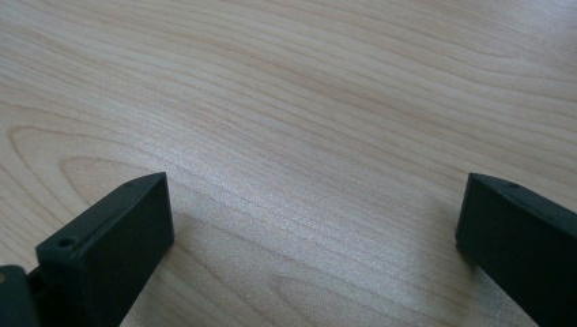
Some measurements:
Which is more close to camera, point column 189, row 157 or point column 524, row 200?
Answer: point column 524, row 200
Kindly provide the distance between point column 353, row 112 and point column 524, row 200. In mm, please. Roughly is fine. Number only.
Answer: 65
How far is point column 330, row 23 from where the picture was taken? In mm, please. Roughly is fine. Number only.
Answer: 142
